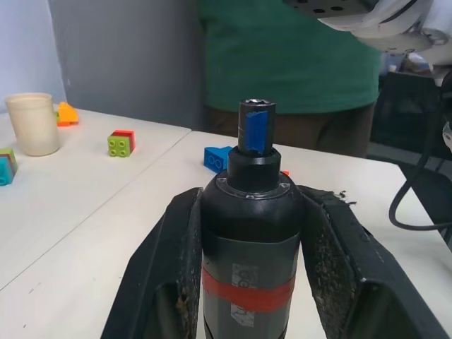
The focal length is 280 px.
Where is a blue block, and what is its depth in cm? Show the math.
Position in the image: (7, 176)
Edges: (6, 157), (6, 184)
Span in the image = 184 − 157 = 27 px
Actual span ≈ 3.5 cm
Distance = focal length × actual span / span in the image = 280 × 3.5 / 27 = 36.3 cm
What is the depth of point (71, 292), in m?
0.225
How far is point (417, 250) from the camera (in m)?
0.297
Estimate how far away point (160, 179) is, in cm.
39.9
